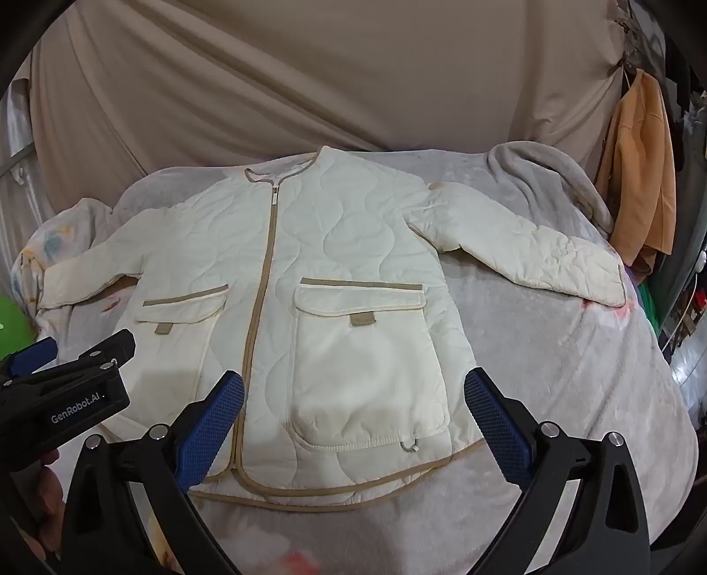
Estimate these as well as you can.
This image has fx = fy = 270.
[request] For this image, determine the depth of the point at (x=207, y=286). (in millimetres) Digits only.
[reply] 236
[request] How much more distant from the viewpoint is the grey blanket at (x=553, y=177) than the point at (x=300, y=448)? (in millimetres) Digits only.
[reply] 294
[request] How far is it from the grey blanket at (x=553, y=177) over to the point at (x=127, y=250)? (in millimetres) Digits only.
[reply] 793
